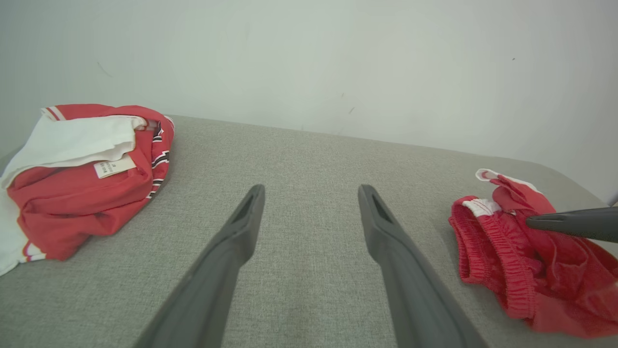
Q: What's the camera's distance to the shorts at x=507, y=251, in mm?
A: 189
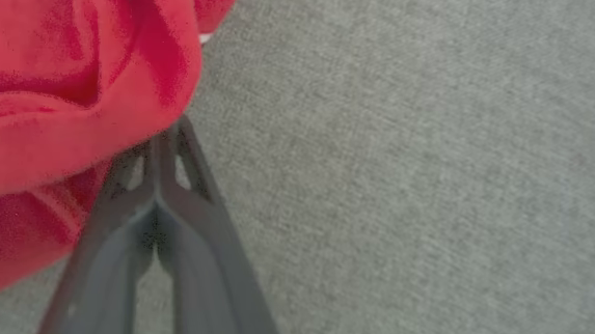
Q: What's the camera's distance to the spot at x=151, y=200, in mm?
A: 75
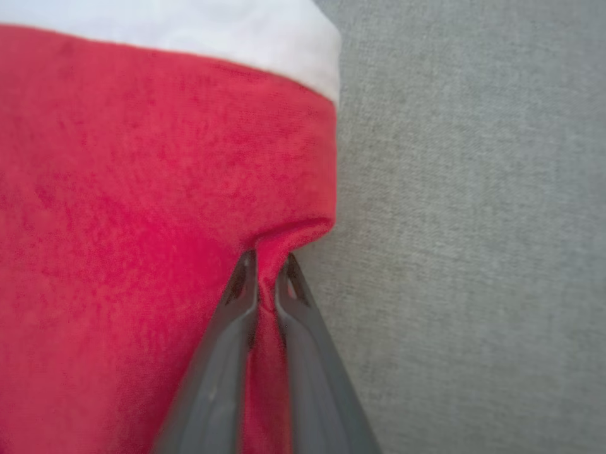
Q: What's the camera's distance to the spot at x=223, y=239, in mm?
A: 101
